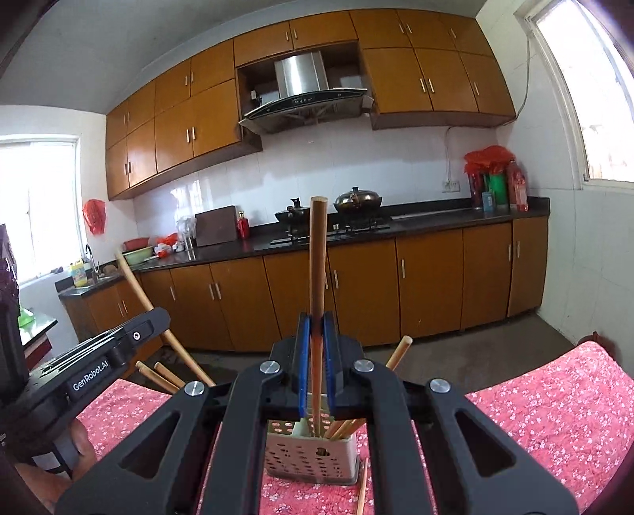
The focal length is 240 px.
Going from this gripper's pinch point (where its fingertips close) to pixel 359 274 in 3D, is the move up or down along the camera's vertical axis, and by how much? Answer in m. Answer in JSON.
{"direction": "down", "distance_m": 0.058}

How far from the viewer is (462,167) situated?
164.7cm

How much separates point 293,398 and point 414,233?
1338 millimetres

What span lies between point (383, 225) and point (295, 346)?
1.495 m

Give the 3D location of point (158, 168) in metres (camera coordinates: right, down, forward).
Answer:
(-1.303, -0.733, 1.611)

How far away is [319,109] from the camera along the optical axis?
1437 mm

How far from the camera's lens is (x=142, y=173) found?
5.390 ft

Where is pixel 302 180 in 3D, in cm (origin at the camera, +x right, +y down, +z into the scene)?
(-10.7, -60.9, 185.8)

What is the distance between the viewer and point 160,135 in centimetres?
153.6

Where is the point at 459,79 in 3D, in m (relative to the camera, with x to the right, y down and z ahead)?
(1.008, -1.257, 1.156)

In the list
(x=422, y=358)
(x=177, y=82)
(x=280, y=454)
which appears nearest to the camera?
(x=280, y=454)

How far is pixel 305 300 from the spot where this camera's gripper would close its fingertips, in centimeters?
134.5

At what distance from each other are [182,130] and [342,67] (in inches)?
54.85

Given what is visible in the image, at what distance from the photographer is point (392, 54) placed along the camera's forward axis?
1188 millimetres

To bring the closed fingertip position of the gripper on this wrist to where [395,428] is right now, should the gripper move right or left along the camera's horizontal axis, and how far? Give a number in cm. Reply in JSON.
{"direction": "right", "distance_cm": 1.9}

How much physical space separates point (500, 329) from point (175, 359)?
2.512 m

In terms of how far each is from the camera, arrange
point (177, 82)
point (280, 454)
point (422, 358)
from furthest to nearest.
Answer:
point (177, 82)
point (422, 358)
point (280, 454)

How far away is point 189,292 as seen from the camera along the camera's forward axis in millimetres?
1566

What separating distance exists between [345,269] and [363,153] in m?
0.971

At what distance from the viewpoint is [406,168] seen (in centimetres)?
172.6

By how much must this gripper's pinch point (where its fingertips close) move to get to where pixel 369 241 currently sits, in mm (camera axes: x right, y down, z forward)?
(289, -123, 1193)

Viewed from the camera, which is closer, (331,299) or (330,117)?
(331,299)

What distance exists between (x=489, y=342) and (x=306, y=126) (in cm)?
206.7

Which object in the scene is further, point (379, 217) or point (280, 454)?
point (379, 217)

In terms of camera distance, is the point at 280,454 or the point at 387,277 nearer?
the point at 280,454

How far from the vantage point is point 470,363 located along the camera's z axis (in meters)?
1.127

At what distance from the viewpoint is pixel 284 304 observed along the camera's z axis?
148.1 cm
